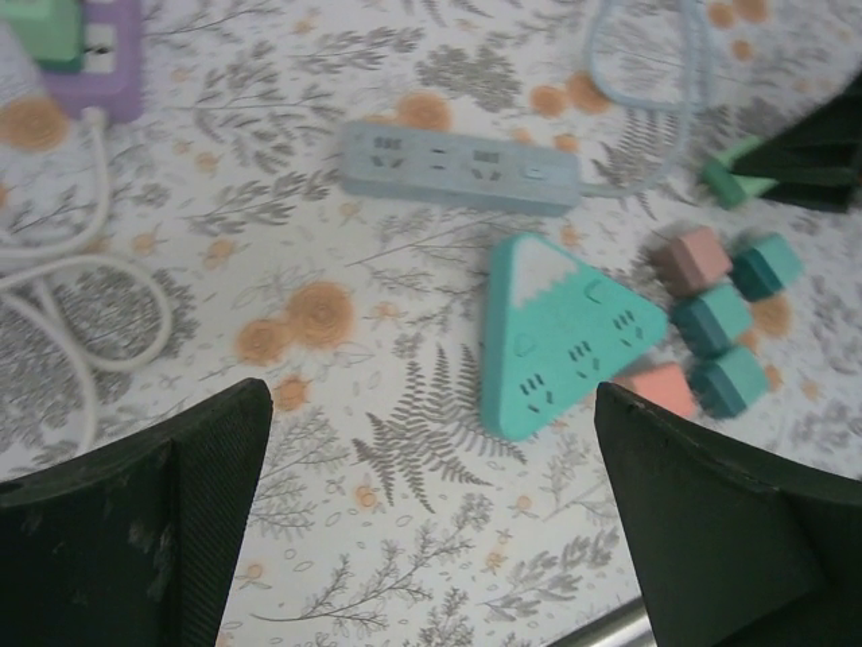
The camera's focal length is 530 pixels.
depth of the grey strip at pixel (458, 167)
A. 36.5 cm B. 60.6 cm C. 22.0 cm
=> A. 36.5 cm
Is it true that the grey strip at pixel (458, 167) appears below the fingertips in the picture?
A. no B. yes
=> A. no
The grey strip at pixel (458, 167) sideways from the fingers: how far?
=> right: 1.8 cm
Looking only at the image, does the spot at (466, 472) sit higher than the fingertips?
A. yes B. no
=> B. no
